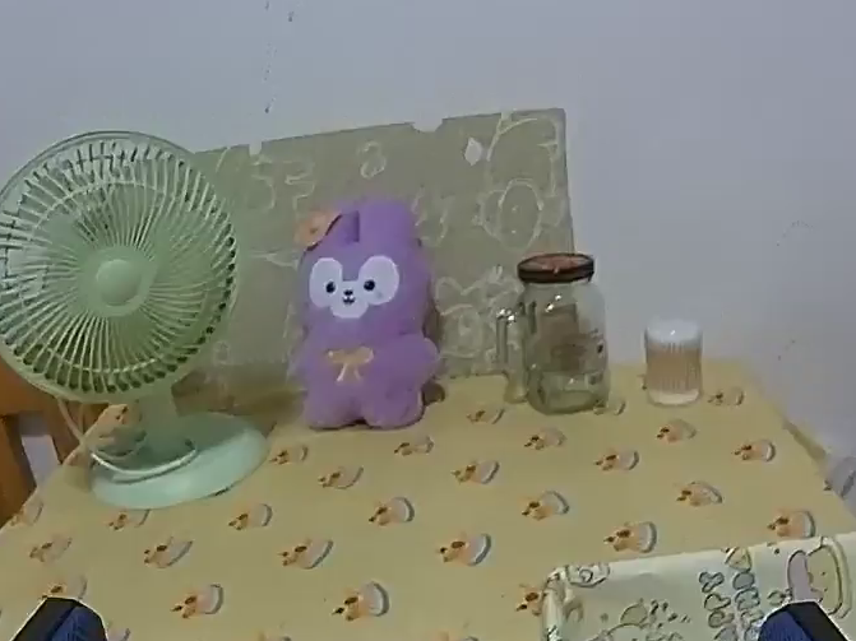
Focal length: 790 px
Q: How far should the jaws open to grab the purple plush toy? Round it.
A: 12 cm.
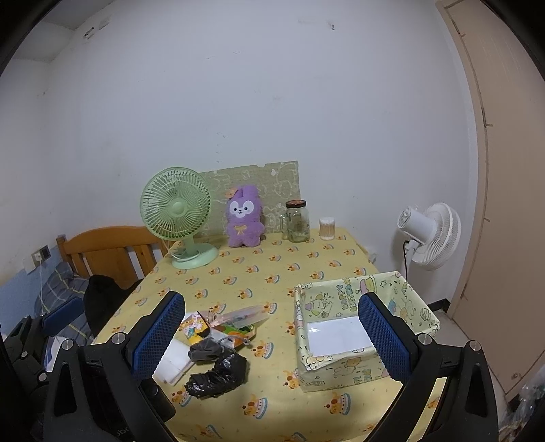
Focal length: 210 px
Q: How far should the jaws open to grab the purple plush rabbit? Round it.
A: 12 cm.
